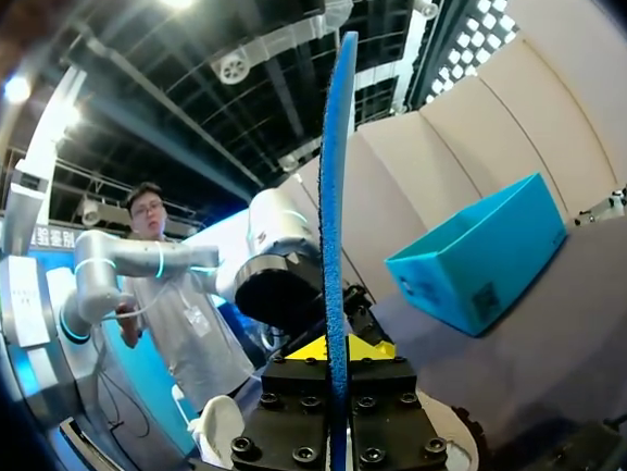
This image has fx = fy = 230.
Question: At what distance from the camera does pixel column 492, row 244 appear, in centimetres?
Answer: 25.1

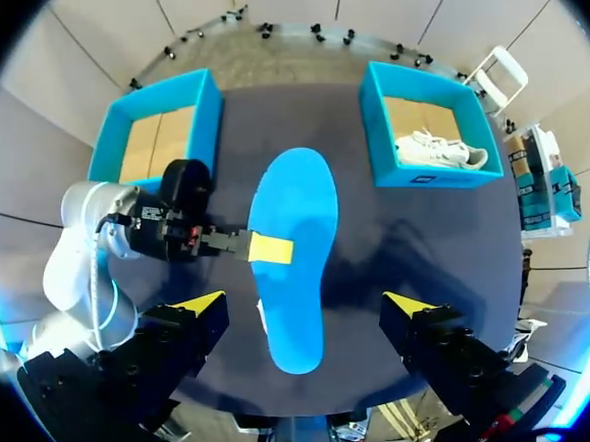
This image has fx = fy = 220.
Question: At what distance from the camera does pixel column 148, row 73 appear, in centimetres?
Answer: 148.1

